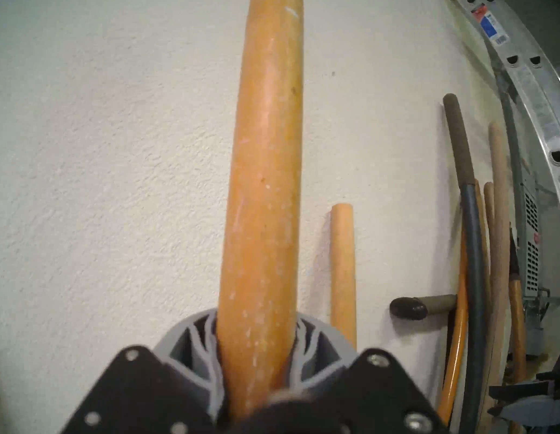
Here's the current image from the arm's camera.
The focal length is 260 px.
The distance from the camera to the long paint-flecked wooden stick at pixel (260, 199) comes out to 10.1 cm.
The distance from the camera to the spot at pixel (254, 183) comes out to 10.2 cm.
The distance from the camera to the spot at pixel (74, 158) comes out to 22.0 cm.
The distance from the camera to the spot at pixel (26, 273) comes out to 18.6 cm.
